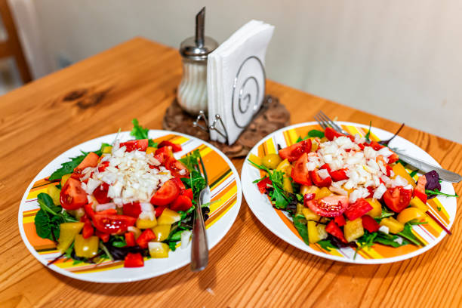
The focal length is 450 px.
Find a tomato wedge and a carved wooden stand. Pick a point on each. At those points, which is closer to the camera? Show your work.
Tomato wedge: at (112, 223), depth ≈ 48.3 cm
Carved wooden stand: at (248, 136), depth ≈ 67.5 cm
Depths: 48.3 < 67.5
Closer: tomato wedge
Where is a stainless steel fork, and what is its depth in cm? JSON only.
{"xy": [200, 228], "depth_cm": 49.5}
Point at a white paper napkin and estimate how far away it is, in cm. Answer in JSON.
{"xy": [237, 79], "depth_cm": 62.5}
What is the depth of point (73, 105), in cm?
75.2
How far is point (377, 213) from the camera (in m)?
0.507
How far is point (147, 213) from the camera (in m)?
0.494
